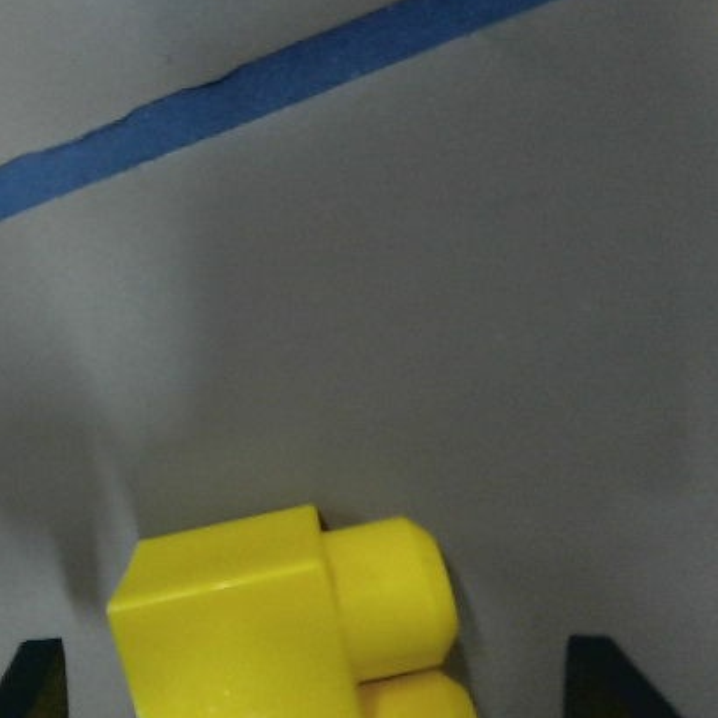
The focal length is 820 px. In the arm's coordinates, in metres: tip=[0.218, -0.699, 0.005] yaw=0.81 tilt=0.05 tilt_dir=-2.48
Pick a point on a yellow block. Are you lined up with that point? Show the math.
Yellow block: pixel (253, 651)
Spot straight below the gripper: (320, 647)
Error right in the picture ≈ -0.011 m
Error up in the picture ≈ 0.010 m
Picture right, in the arm's axes = (cos(yaw), sin(yaw)) = (cos(0.81), sin(0.81)) = (0.689, 0.724)
Picture up, in the arm's axes = (-sin(yaw), cos(yaw)) = (-0.724, 0.689)
Move = error right · picture right + error up · picture up = -0.011 · (0.689, 0.724) + 0.010 · (-0.724, 0.689) = (-0.015, -0.001) m
New position = tip + move = (0.218, -0.699) + (-0.015, -0.001) = (0.203, -0.700) m
Length of the move = √((-0.015)² + (-0.001)²) = 0.015 m
Lined up (within 0.02 m)? 0.015 < 0.02, so yes
